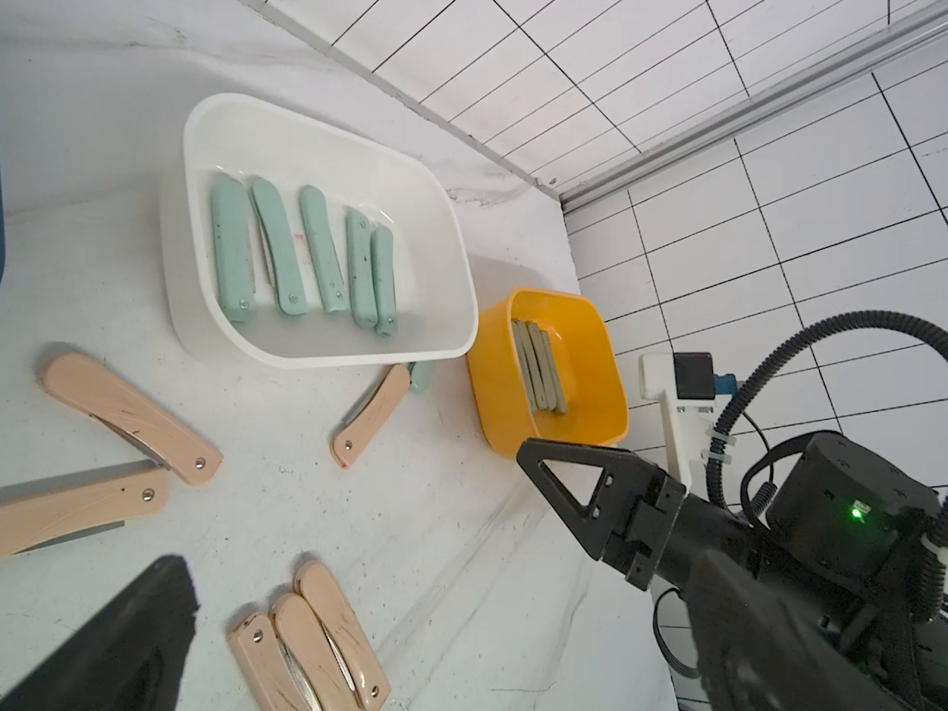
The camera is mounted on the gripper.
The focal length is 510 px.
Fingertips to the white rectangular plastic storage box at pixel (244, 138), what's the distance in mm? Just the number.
313
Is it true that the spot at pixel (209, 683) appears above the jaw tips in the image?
no
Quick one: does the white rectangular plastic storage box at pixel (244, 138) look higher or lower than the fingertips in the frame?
higher
